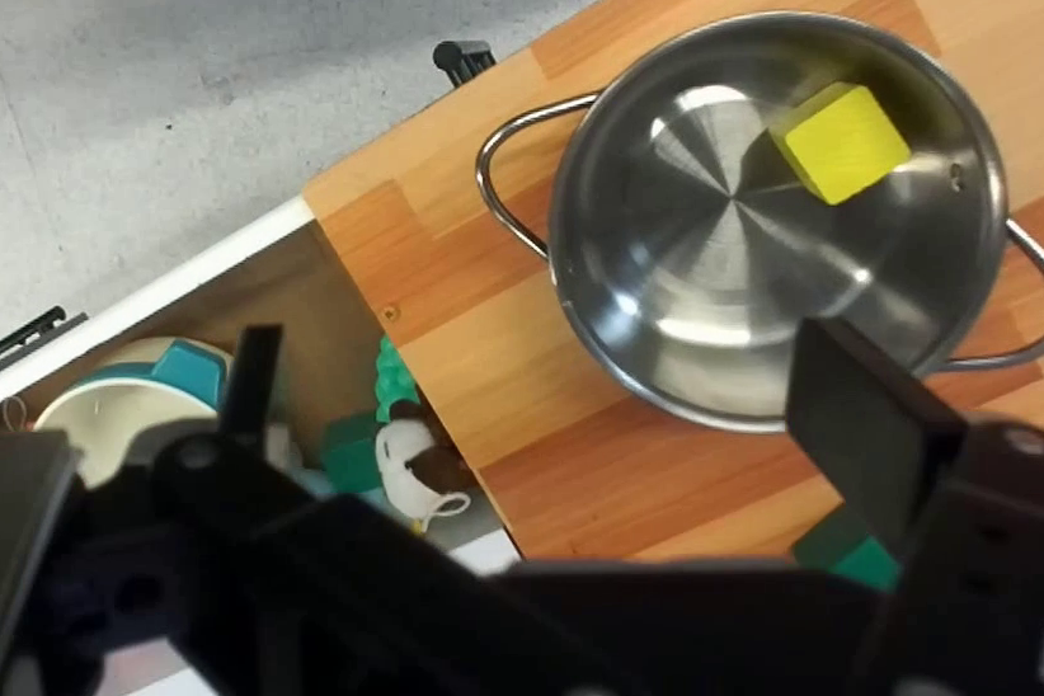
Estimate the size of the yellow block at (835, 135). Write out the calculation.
Physical size ≈ 3.5 cm
Edge pixels: (810, 101), (870, 184)
Size in the image = √((870 - 810)² + (184 - 101)²) = 102 px
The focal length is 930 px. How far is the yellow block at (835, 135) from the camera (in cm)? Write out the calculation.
Distance from the camera = focal length × physical size / size in the image = 930 × 3.5 / 102 = 31.9 cm
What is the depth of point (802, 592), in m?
0.092
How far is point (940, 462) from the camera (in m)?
0.121
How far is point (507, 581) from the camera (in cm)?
9.1
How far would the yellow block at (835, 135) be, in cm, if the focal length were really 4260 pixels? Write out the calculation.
Distance from the camera = focal length × physical size / size in the image = 4260 × 3.5 / 102 = 146.2 cm
